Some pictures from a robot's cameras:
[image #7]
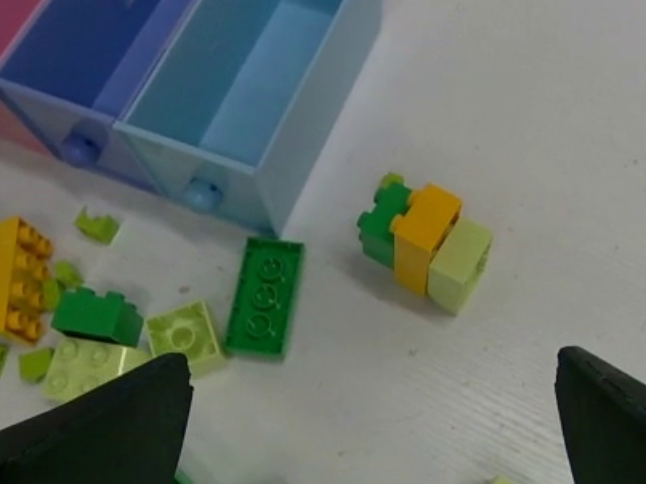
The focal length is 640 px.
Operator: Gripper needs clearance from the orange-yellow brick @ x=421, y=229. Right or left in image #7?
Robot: left
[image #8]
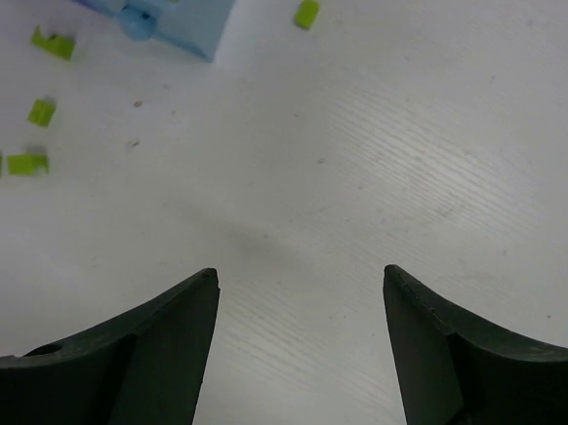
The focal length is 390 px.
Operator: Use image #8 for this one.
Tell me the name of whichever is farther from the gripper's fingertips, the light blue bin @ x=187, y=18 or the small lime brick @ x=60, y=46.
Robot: small lime brick
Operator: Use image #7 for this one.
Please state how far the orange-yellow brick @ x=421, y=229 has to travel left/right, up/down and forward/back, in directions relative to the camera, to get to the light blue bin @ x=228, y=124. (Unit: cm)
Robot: left: 11.2, up: 7.1 and forward: 8.9
